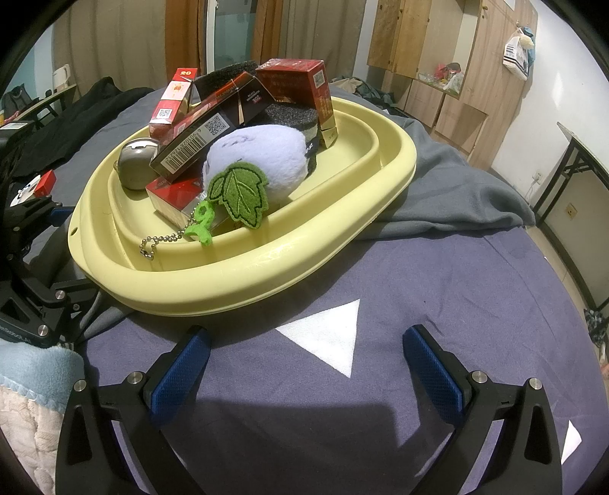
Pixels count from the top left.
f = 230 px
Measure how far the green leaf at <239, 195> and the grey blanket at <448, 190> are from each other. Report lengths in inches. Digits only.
6.6
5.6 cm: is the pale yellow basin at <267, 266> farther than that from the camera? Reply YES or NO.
YES
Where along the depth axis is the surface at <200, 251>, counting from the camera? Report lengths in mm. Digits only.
106
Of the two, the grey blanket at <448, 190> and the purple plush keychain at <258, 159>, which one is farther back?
grey blanket
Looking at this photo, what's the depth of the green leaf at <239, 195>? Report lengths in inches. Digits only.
4.1
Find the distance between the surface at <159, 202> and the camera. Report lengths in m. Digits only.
0.143
